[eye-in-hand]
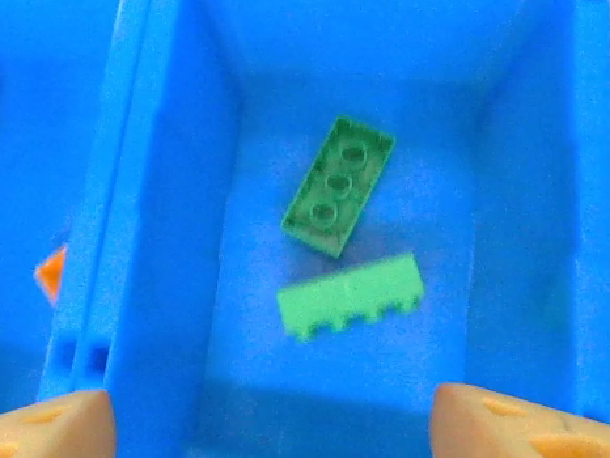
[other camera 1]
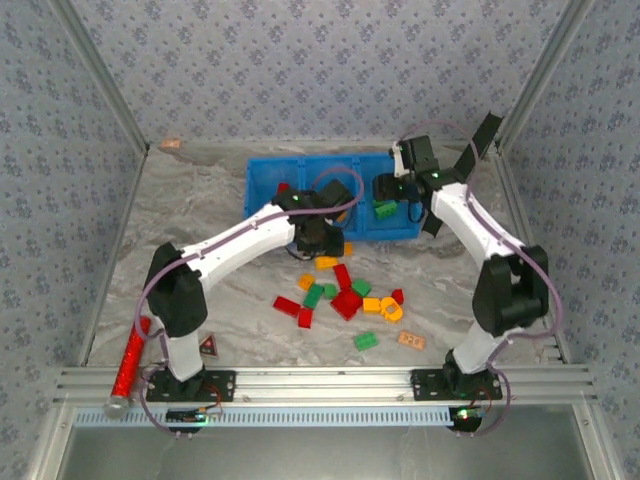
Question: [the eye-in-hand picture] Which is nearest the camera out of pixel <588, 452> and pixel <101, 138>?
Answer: pixel <588, 452>

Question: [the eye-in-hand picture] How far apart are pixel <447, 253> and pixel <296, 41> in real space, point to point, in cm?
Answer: 13.1

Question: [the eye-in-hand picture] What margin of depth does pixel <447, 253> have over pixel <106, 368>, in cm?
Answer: 10.8

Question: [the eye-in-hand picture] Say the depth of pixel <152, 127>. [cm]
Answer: 16.8

